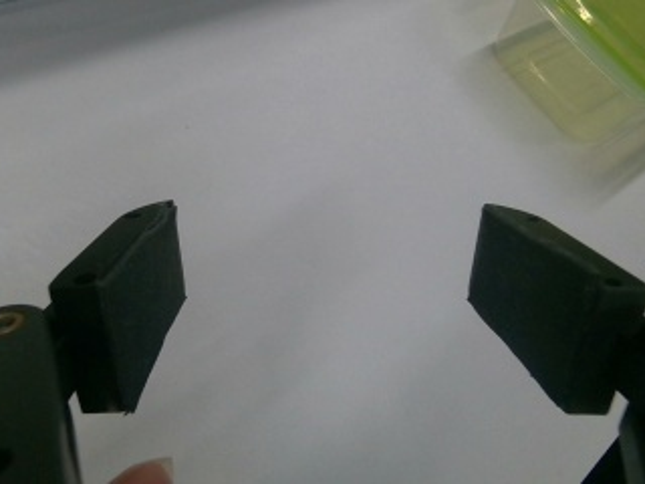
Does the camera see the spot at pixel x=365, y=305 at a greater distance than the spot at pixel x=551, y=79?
no
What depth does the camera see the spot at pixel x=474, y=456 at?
0.164 meters
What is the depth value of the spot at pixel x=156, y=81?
0.193 meters
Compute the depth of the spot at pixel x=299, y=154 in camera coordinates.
0.201 meters
